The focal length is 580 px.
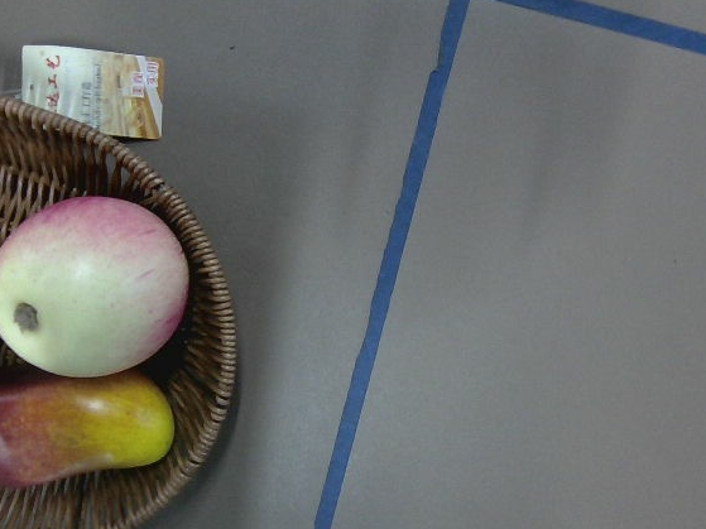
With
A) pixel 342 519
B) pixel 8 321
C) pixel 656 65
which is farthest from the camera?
pixel 342 519

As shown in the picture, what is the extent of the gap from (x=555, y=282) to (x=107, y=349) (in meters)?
0.23

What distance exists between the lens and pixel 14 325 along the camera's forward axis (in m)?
0.25

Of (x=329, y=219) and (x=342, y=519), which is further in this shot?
(x=342, y=519)

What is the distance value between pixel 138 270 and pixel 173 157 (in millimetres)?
90

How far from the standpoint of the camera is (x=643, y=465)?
13.25 inches

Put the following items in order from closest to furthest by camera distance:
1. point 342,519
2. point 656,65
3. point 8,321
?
point 8,321
point 656,65
point 342,519

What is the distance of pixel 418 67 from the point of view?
0.31 m

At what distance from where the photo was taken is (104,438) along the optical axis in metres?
0.29

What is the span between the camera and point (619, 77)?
309mm

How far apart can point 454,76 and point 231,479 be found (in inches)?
10.29

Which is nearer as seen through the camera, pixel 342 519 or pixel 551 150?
pixel 551 150

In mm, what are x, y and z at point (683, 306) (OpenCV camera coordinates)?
(185, 23, 324)

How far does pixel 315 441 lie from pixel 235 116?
0.19 m

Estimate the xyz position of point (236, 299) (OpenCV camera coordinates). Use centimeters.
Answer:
(-6.5, 2.0, 33.0)

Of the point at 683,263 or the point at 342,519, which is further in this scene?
the point at 342,519

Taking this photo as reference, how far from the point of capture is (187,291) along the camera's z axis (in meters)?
0.28

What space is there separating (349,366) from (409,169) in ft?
0.38

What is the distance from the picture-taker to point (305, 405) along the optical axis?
1.107ft

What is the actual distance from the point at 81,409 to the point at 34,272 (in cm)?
7.8

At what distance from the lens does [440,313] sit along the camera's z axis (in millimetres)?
328

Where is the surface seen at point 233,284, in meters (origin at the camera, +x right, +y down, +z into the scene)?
(-0.067, 0.011, 0.329)

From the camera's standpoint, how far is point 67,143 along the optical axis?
0.29 metres
